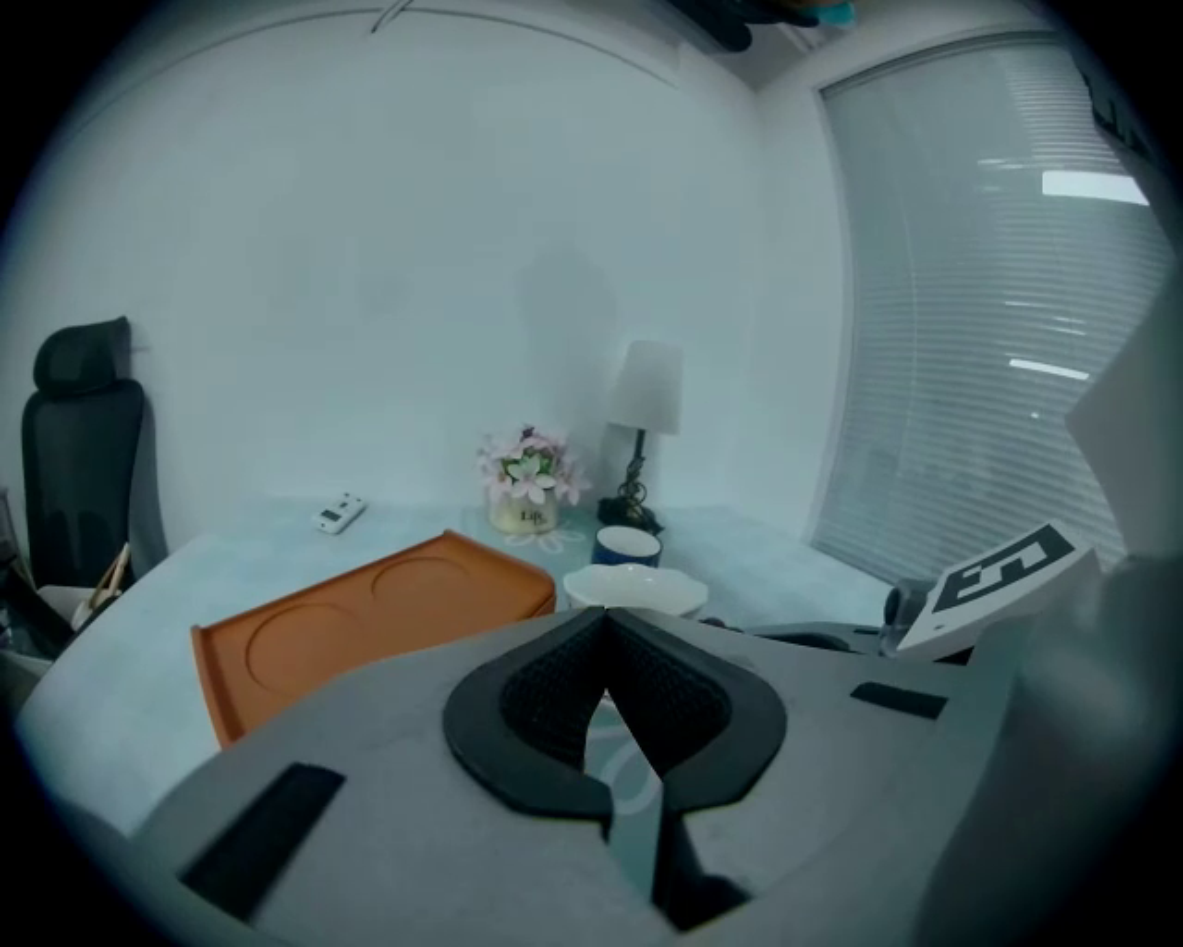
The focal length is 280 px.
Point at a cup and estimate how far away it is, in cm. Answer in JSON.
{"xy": [618, 544], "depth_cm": 29.6}
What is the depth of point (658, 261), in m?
0.562
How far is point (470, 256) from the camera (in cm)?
41.6
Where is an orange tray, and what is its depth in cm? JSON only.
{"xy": [450, 587], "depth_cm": 20.5}
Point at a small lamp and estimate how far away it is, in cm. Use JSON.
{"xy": [647, 396], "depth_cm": 51.5}
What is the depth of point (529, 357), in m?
0.515
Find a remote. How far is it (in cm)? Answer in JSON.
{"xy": [339, 515], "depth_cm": 34.6}
